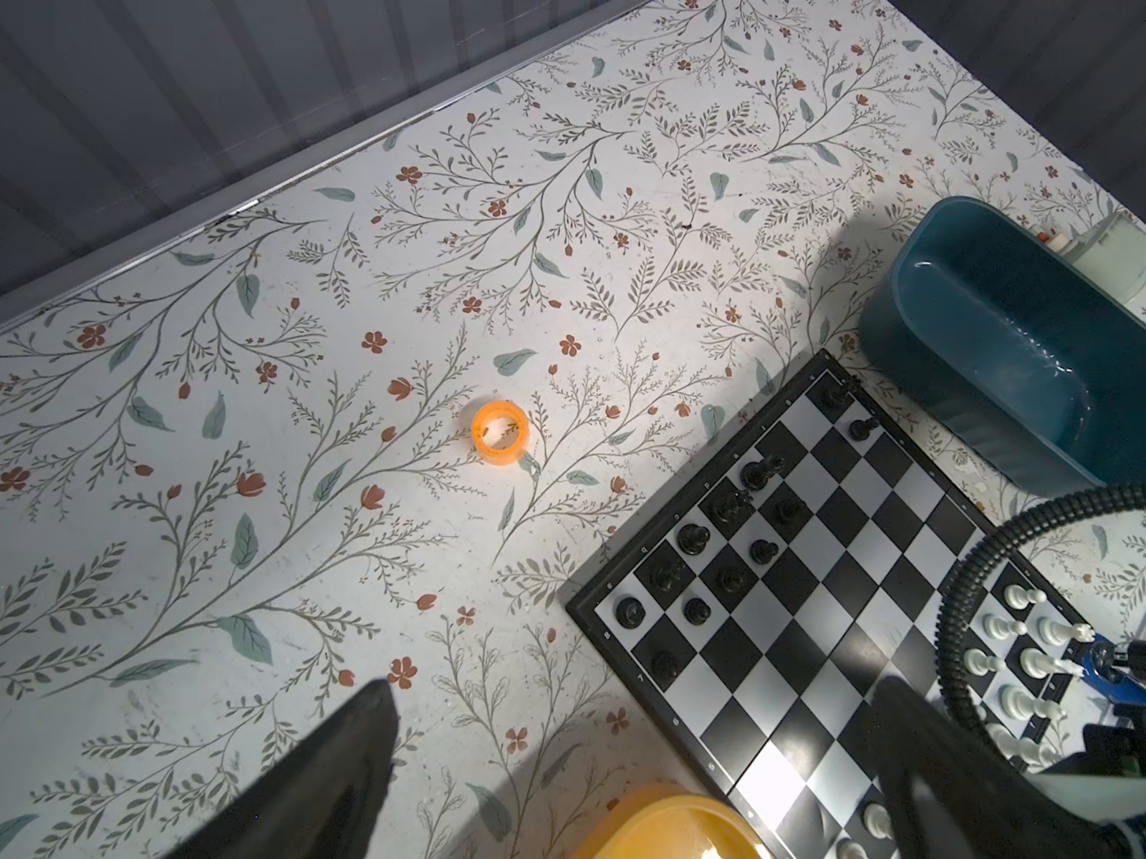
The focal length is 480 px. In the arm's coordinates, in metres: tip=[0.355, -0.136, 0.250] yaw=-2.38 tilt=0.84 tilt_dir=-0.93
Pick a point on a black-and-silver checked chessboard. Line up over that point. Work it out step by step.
Black-and-silver checked chessboard: at (829, 621)
Where the gripper would land: (581, 652)
Error right in the picture: about 0.169 m
Error up in the picture: about 0.016 m
Picture right, in the arm's axes = (cos(yaw), sin(yaw)) = (cos(-2.38), sin(-2.38)) = (-0.724, -0.690)
Picture up, in the arm's axes = (-sin(yaw), cos(yaw)) = (0.690, -0.724)
Move = error right * picture right + error up * picture up = 0.169 * (-0.724, -0.690) + 0.016 * (0.690, -0.724) = (-0.111, -0.128) m
Goal = tip + move = (0.355, -0.136) + (-0.111, -0.128) = (0.244, -0.264) m
Length of the move = sqrt((-0.111)^2 + (-0.128)^2) = 0.169 m
Lined up before moving (within 0.02 m)? 0.169 >= 0.02, so no
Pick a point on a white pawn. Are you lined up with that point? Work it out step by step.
White pawn: at (1021, 598)
Where the gripper would land: (581, 652)
Error right in the picture: about 0.318 m
Error up in the picture: about 0.029 m
Picture right, in the arm's axes = (cos(yaw), sin(yaw)) = (cos(-2.38), sin(-2.38)) = (-0.724, -0.690)
Picture up, in the arm's axes = (-sin(yaw), cos(yaw)) = (0.690, -0.724)
Move = error right * picture right + error up * picture up = 0.318 * (-0.724, -0.690) + 0.029 * (0.690, -0.724) = (-0.210, -0.240) m
Goal = tip + move = (0.355, -0.136) + (-0.210, -0.240) = (0.145, -0.376) m
Length of the move = sqrt((-0.210)^2 + (-0.240)^2) = 0.319 m
Lined up (within 0.02 m)? 0.319 >= 0.02, so no
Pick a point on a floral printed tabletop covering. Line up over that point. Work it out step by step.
Floral printed tabletop covering: at (238, 532)
Where the gripper would land: (581, 652)
Error right in the picture: about -0.215 m
Error up in the picture: about 0.068 m
Picture right, in the arm's axes = (cos(yaw), sin(yaw)) = (cos(-2.38), sin(-2.38)) = (-0.724, -0.690)
Picture up, in the arm's axes = (-sin(yaw), cos(yaw)) = (0.690, -0.724)
Move = error right * picture right + error up * picture up = -0.215 * (-0.724, -0.690) + 0.068 * (0.690, -0.724) = (0.203, 0.099) m
Goal = tip + move = (0.355, -0.136) + (0.203, 0.099) = (0.558, -0.037) m
Length of the move = sqrt(0.203^2 + 0.099^2) = 0.226 m
Lined up before moving (within 0.02 m)? 0.226 >= 0.02, so no
